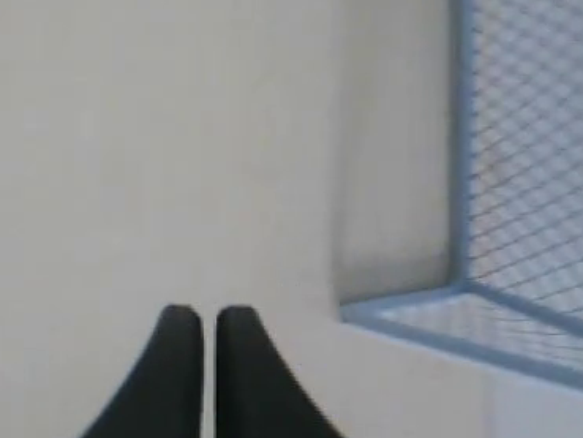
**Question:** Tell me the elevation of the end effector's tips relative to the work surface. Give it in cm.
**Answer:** 12.5 centimetres

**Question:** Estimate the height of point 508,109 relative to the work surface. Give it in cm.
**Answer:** 2.2 centimetres

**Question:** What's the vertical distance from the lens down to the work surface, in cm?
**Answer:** 21.6 centimetres

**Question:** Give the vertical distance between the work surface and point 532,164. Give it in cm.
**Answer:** 3.3 centimetres

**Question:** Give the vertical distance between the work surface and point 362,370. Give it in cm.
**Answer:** 0.0 centimetres

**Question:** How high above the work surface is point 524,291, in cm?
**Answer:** 3.5 centimetres

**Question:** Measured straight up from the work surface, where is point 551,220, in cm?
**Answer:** 4.4 centimetres

